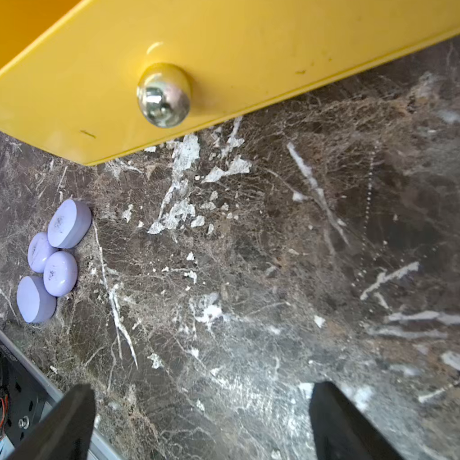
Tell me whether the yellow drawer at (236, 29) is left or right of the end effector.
right
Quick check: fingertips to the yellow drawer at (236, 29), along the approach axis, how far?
59 millimeters
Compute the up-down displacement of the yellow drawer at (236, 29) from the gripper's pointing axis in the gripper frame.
up: 99 millimeters
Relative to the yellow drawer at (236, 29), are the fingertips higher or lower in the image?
lower
